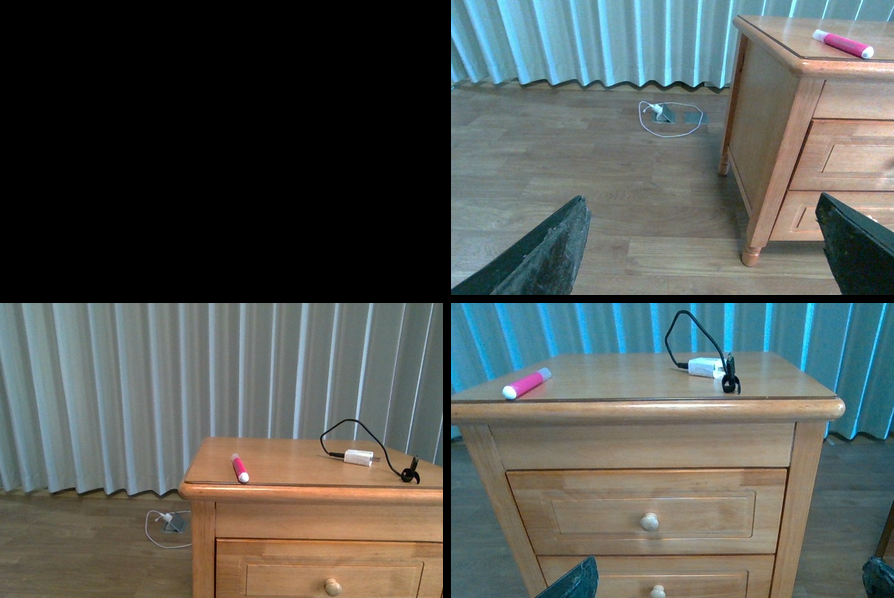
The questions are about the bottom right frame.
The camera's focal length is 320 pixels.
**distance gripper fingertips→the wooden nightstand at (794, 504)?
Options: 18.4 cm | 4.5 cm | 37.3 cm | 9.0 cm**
37.3 cm

